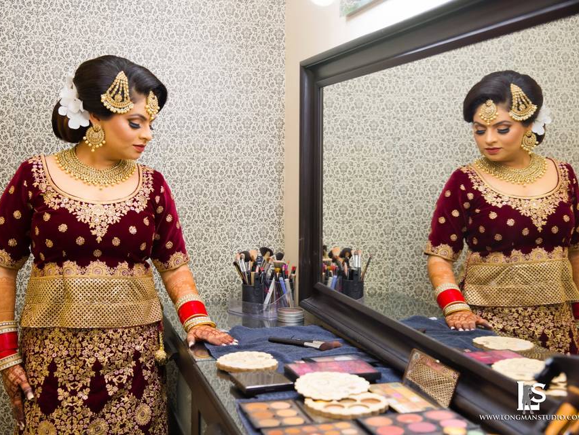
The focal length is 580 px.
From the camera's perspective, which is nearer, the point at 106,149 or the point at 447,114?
the point at 447,114

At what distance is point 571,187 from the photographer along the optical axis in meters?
0.96

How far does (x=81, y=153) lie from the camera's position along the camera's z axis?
1.49 m

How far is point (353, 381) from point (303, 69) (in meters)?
1.12

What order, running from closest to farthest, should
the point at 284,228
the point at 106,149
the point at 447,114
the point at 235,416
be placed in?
the point at 235,416 → the point at 447,114 → the point at 106,149 → the point at 284,228

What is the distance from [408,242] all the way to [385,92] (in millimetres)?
391

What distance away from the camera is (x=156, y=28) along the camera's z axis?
2.00 m

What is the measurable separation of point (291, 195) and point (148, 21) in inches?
31.0

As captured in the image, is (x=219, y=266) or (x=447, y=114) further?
(x=219, y=266)

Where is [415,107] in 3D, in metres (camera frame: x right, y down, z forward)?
(0.30, -0.26, 1.36)

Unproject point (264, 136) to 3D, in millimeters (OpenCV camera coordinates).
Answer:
(-95, -303, 2163)

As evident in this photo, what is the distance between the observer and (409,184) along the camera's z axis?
1.39m

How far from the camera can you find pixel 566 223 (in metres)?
0.98

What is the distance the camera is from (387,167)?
1487mm

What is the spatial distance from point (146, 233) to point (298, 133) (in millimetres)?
762

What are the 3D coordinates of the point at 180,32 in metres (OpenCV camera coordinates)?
(-0.39, -0.65, 2.03)

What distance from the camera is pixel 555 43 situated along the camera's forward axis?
967 millimetres

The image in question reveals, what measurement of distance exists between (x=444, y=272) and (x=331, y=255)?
0.59 meters

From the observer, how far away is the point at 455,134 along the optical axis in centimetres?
121

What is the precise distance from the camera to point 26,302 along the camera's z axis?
4.83 feet

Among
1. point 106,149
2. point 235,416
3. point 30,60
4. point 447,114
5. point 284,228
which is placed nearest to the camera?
point 235,416

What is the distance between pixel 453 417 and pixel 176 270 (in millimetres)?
897

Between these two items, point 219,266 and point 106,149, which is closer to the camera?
point 106,149
